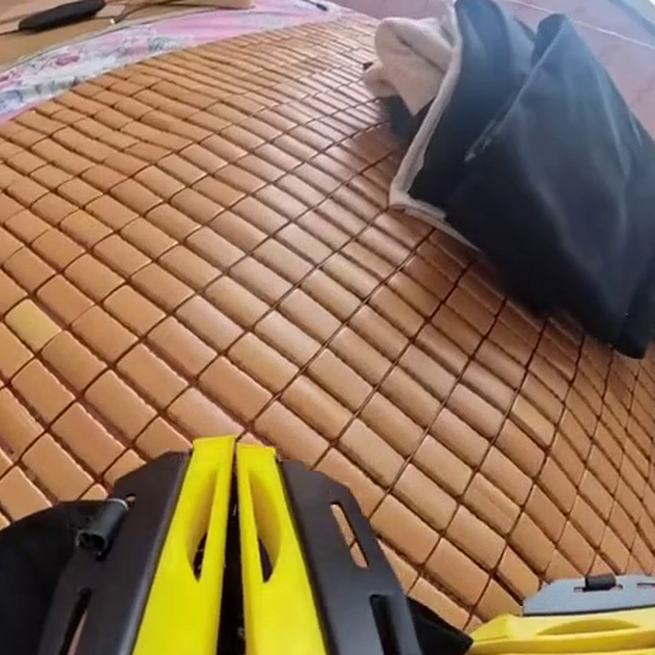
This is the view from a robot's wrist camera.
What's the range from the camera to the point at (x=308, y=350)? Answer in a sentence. Seen from the camera, the point at (x=308, y=350) lies at a depth of 25.1 centimeters.
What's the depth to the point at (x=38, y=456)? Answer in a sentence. Relative to the camera, the point at (x=38, y=456) sits at a depth of 16.9 centimeters.
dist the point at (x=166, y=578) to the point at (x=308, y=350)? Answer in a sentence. The straight-line distance between the point at (x=166, y=578) and the point at (x=308, y=350) is 19.4 centimeters.
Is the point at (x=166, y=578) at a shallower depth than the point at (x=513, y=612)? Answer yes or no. yes
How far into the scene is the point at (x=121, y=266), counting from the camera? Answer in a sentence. The distance between the camera and the point at (x=121, y=266) comes out to 25.1 centimeters.
